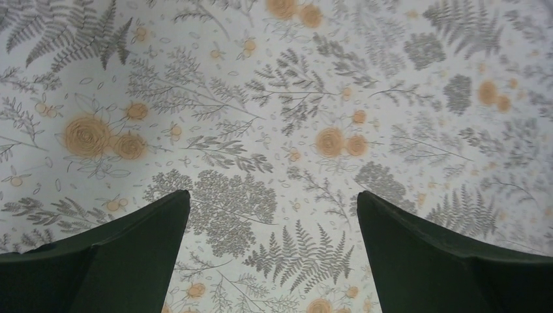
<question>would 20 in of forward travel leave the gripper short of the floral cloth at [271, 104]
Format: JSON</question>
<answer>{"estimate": false}</answer>
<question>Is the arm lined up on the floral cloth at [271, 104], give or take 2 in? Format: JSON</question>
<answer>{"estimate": false}</answer>
